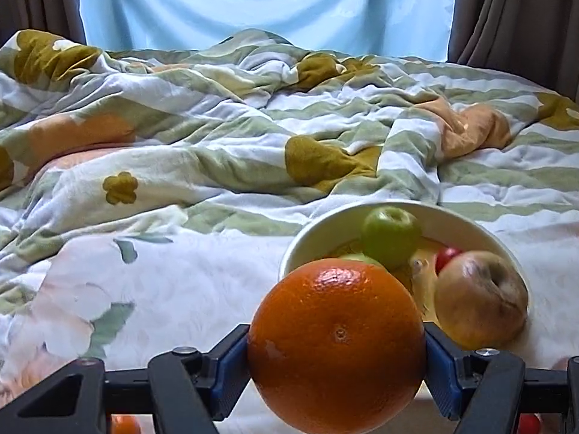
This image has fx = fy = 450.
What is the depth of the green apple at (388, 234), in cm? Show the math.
Physical span ≈ 4.8 cm
Endpoints: (364, 219), (414, 251)
Span in the image = √((414 − 364)² + (251 − 219)²) = 59 px
Distance = focal length × physical span / span in the image = 450 × 4.8 / 59 = 36.6 cm
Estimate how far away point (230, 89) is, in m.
1.00
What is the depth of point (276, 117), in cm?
96.2
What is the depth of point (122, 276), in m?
0.36
